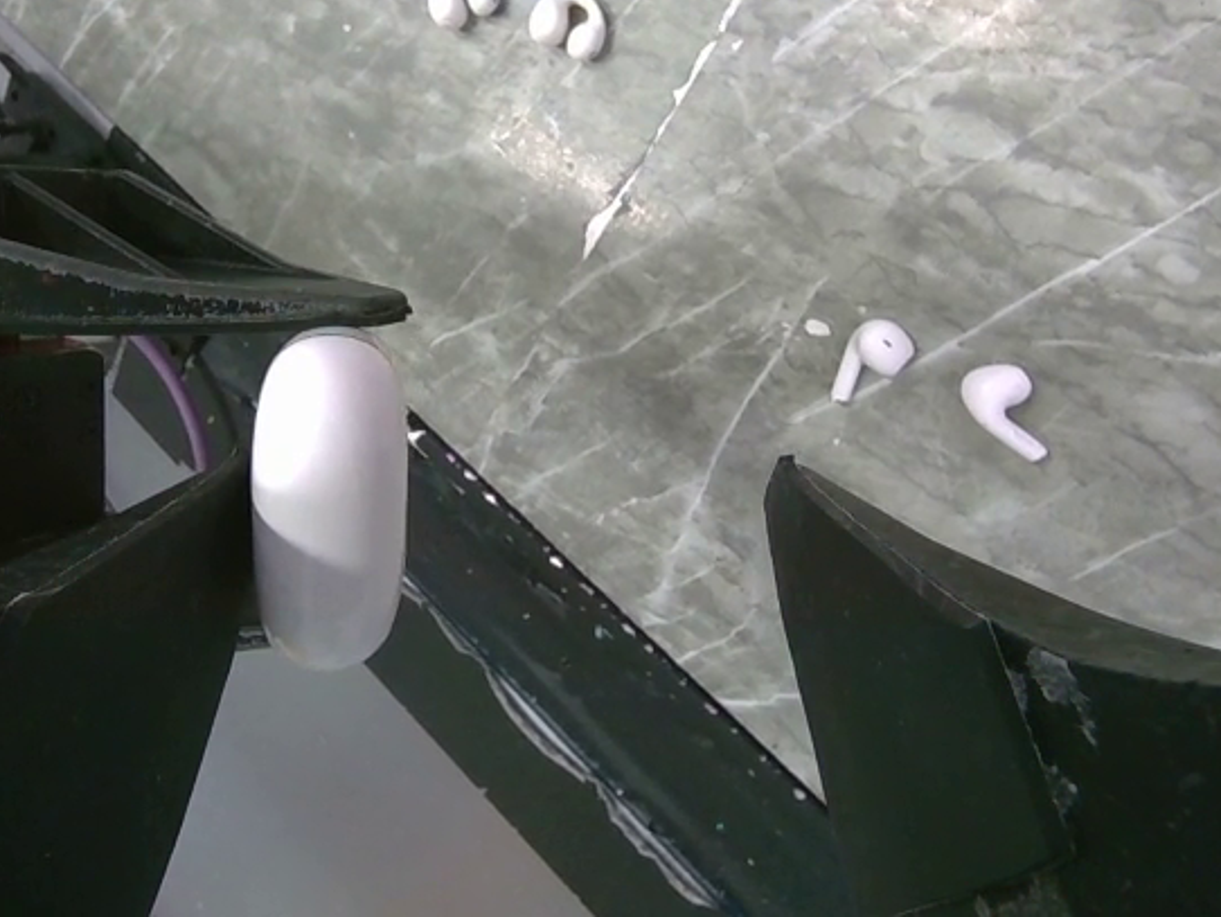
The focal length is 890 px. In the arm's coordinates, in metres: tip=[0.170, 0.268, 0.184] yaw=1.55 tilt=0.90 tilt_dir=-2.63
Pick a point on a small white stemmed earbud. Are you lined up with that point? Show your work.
Small white stemmed earbud: pixel (994, 388)
Where the gripper would land if it went straight down: (812, 367)
Gap right in the image ≈ 0.056 m
Gap up in the image ≈ -0.001 m
Image right, in the arm's axes = (cos(yaw), sin(yaw)) = (cos(1.55), sin(1.55)) = (0.021, 1.000)
Image up, in the arm's axes = (-sin(yaw), cos(yaw)) = (-1.000, 0.021)
Move = gap right * image right + gap up * image up = 0.056 * (0.021, 1.000) + (-0.001) * (-1.000, 0.021) = (0.002, 0.056) m
Target = tip + move = (0.170, 0.268) + (0.002, 0.056) = (0.172, 0.324) m
Length of the move = sqrt(0.002^2 + 0.056^2) = 0.056 m
Lined up (within 0.02 m)? 0.056 >= 0.02, so no
